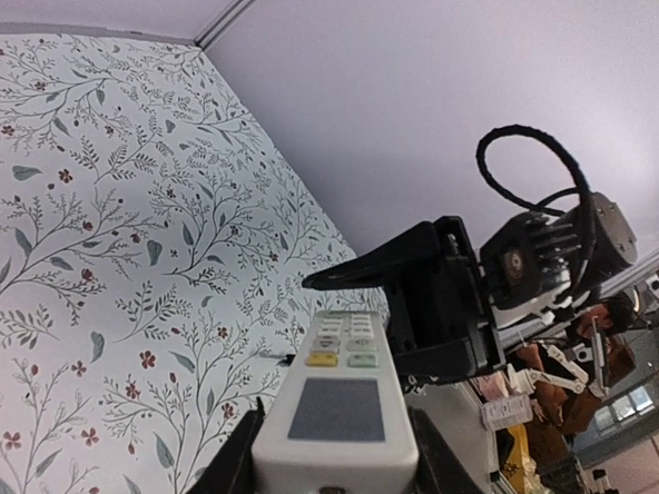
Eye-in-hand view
The camera depth at the spot at <492, 82> is sixty-six centimetres.
Seen from the camera, the spot at <498, 151> lies at a depth of seventy-one centimetres.
The direct distance between the spot at <638, 401> and the spot at <334, 435> works out to five hundred thirty-seven centimetres.
Looking at the spot at <638, 401> and the spot at <276, 107>, the camera sits closer to the spot at <276, 107>.
The real-world distance between the spot at <436, 68> and the spot at <492, 82> is approximately twelve centimetres.
Between the spot at <498, 151> and the spot at <308, 211>, the distance is forty-one centimetres.
In camera coordinates, the spot at <436, 68> has a depth of sixty-eight centimetres.
